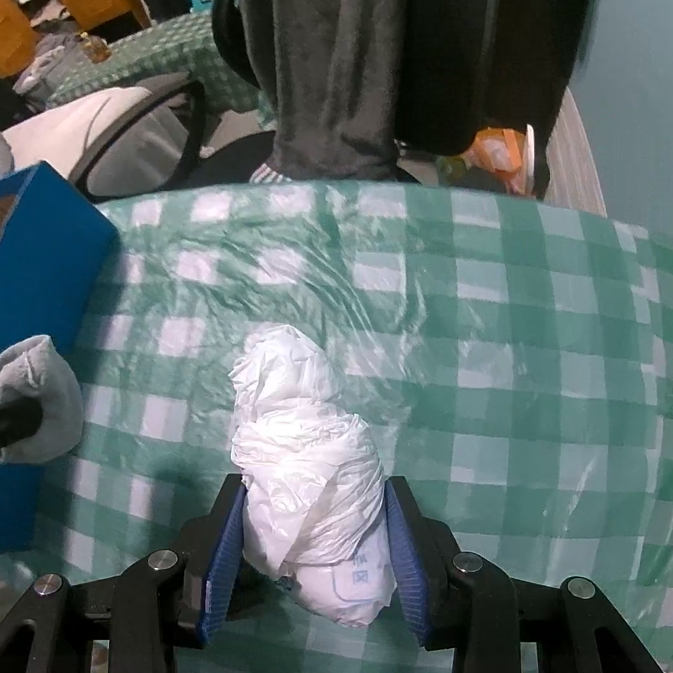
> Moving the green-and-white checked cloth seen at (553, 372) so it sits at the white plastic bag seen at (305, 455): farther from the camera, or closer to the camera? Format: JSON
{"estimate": "closer"}
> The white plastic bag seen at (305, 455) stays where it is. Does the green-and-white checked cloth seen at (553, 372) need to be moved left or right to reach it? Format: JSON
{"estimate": "left"}
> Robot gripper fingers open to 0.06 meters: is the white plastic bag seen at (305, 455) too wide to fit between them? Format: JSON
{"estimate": false}
